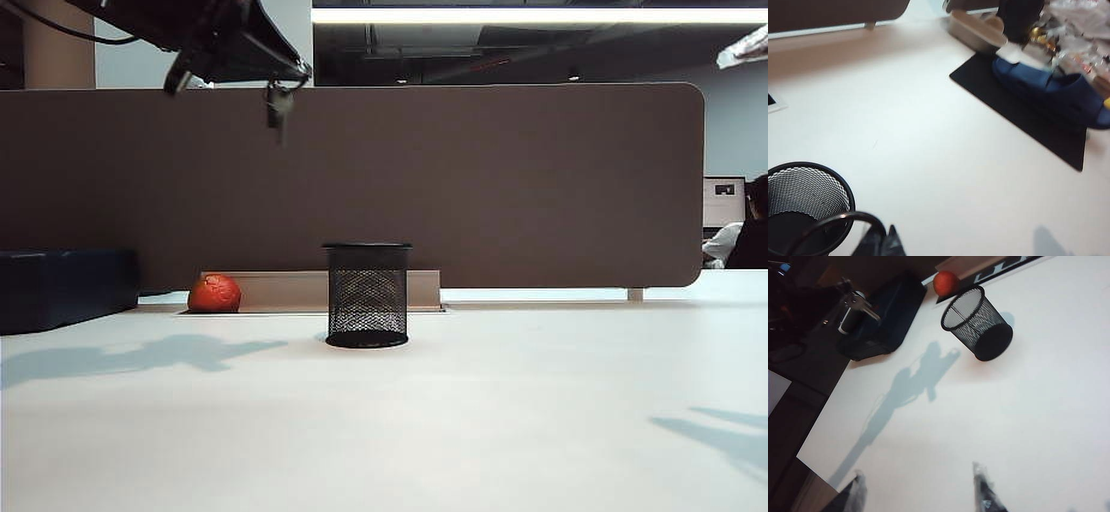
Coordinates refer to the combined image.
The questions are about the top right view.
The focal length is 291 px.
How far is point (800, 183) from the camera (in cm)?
29.4
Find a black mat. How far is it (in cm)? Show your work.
Pixel: (1020, 116)
Edges: (965, 63), (1084, 150)
Size in pixels = √((1084 - 965)² + (150 - 63)²) = 147 px
Real size ≈ 36.2 cm
Depth = focal length × real size / size in pixels = 291 × 36.2 / 147 = 71.7 cm
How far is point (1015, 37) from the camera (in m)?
1.04
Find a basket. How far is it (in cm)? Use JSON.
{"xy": [797, 211], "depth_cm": 33.5}
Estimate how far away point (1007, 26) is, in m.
1.01
